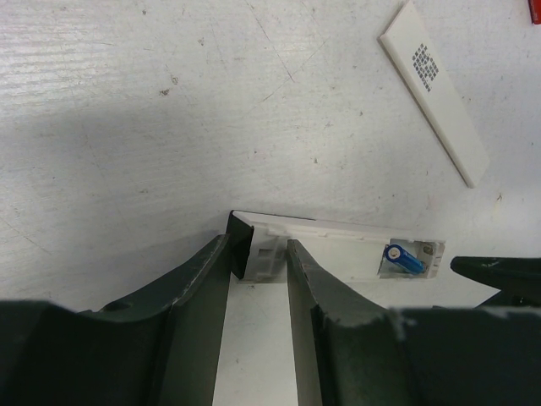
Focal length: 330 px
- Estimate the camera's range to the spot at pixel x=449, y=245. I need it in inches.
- Depth: 10.5 inches.
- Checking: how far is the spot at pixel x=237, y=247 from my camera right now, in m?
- Close to 0.149 meters.
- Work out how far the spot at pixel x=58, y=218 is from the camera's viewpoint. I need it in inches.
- That's 4.8 inches.
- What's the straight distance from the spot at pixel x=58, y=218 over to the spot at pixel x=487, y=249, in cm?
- Around 33.2 centimeters.
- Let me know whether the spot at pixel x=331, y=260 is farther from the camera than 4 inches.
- Yes.
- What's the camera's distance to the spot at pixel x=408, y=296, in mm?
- It's 254 millimeters away.
